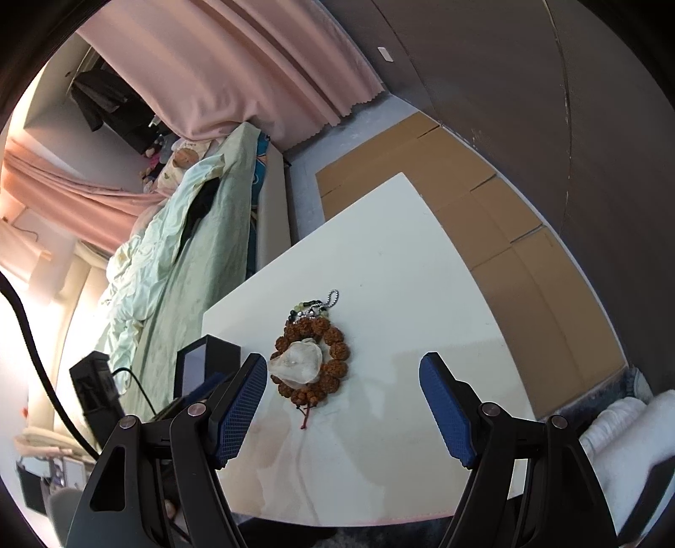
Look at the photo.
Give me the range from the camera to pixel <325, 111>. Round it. 129 cm
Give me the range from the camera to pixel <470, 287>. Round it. 20 cm
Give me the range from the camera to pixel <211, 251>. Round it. 61 cm
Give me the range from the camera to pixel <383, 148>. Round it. 109 cm
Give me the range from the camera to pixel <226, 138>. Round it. 125 cm
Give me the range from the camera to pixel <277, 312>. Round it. 34 cm
